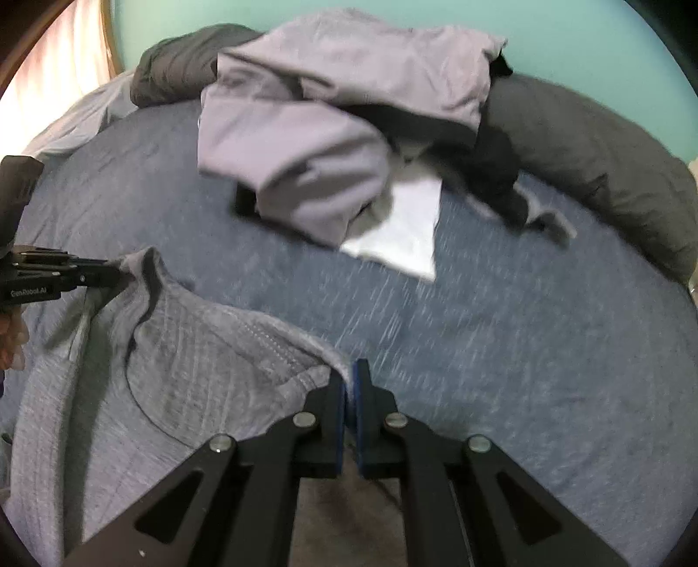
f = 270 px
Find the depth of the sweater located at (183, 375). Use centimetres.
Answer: 16.1 centimetres
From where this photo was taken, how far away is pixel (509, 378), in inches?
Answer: 7.5 inches
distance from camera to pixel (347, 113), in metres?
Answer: 0.210 metres
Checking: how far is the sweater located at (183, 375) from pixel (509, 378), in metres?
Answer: 0.254 metres
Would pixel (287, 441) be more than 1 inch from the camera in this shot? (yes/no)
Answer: yes
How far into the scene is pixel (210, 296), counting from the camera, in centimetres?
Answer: 21.1 centimetres
